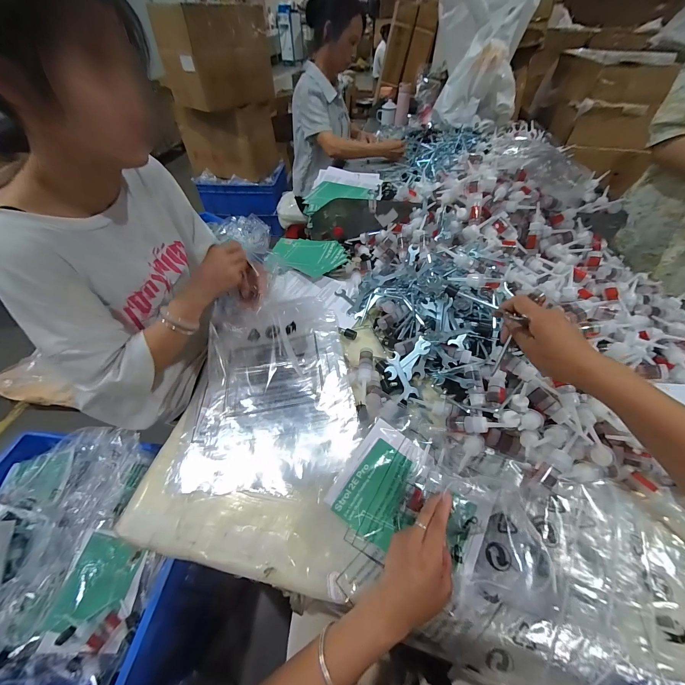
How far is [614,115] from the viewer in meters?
1.15

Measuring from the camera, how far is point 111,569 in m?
0.64

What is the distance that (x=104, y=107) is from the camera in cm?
37.8

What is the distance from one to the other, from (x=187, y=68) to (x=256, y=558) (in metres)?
2.29

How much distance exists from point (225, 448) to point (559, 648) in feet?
1.64

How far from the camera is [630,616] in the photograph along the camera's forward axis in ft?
1.14

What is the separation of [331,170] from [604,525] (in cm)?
116.6

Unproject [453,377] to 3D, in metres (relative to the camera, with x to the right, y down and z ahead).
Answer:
(0.200, 0.062, 0.525)

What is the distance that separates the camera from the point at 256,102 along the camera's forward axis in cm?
200.5

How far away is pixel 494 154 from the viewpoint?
2.739 ft

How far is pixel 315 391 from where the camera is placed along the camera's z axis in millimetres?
547

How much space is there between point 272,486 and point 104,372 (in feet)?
1.06

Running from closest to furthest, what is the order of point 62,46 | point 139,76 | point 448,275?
point 62,46
point 139,76
point 448,275

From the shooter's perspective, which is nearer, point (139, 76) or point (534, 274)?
point (139, 76)

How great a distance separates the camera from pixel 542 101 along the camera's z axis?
4.862 feet

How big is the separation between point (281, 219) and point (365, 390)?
1.43m

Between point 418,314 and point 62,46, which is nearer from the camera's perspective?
point 62,46

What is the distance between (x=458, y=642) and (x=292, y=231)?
176.2cm

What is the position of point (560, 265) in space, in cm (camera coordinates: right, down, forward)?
(47.2, -16.7, 63.4)

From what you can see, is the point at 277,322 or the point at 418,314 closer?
the point at 418,314

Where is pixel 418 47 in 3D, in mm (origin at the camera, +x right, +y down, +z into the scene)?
(539, -2091, 2072)

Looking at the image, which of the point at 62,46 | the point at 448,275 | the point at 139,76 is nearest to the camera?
the point at 62,46

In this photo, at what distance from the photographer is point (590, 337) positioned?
0.54 m
